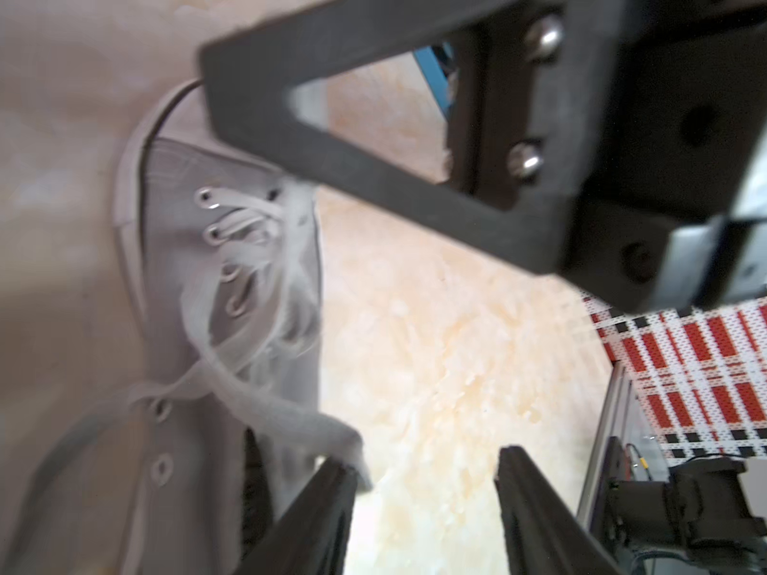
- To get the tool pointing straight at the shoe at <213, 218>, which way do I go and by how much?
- Move 87 millimetres to the left and 50 millimetres up.
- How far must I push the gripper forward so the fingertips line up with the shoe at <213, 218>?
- Still 68 millimetres.
